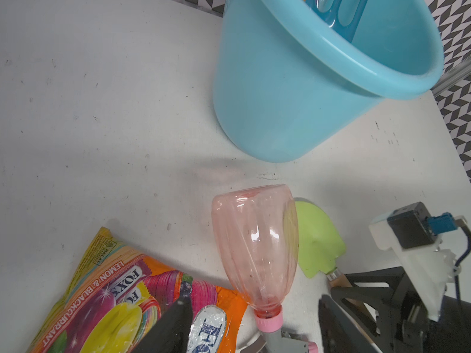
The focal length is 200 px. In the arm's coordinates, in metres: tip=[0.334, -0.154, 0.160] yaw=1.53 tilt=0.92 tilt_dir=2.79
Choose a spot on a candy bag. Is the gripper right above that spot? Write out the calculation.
Candy bag: pixel (124, 288)
Spot straight below the gripper: (194, 284)
Gap right in the image ≈ -0.063 m
Gap up in the image ≈ -0.003 m
Image right, in the arm's axes = (cos(yaw), sin(yaw)) = (cos(1.53), sin(1.53)) = (0.041, 0.999)
Image up, in the arm's axes = (-sin(yaw), cos(yaw)) = (-0.999, 0.041)
Move = gap right × image right + gap up × image up = -0.063 × (0.041, 0.999) + (-0.003) × (-0.999, 0.041) = (0.000, -0.063) m
Target = tip + move = (0.334, -0.154) + (0.000, -0.063) = (0.334, -0.217) m
Length of the move = √(0.000² + (-0.063)²) = 0.063 m
Lined up (within 0.02 m)? 0.063 ≥ 0.02, so no
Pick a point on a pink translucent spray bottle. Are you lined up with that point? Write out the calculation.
Pink translucent spray bottle: pixel (254, 215)
Spot straight below the gripper: (194, 284)
Gap right in the image ≈ 0.041 m
Gap up in the image ≈ 0.057 m
Image right, in the arm's axes = (cos(yaw), sin(yaw)) = (cos(1.53), sin(1.53)) = (0.041, 0.999)
Image up, in the arm's axes = (-sin(yaw), cos(yaw)) = (-0.999, 0.041)
Move = gap right × image right + gap up × image up = 0.041 × (0.041, 0.999) + 0.057 × (-0.999, 0.041) = (-0.055, 0.043) m
Target = tip + move = (0.334, -0.154) + (-0.055, 0.043) = (0.279, -0.111) m
Length of the move = √((-0.055)² + 0.043²) = 0.070 m
Lined up (within 0.02 m)? 0.070 ≥ 0.02, so no
